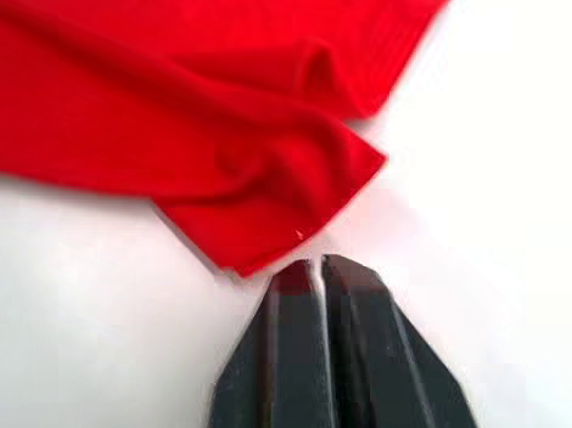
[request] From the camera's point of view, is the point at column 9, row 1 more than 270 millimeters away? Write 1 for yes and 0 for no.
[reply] 0
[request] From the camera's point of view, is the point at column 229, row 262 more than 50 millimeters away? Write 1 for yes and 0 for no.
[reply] 1
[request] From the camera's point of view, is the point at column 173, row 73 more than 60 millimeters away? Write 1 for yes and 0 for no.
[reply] 1
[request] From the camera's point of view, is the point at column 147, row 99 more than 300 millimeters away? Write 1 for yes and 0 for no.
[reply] 0
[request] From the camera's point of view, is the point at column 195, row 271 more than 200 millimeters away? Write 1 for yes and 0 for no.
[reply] 0
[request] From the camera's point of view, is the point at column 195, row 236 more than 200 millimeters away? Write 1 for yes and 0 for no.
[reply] 0
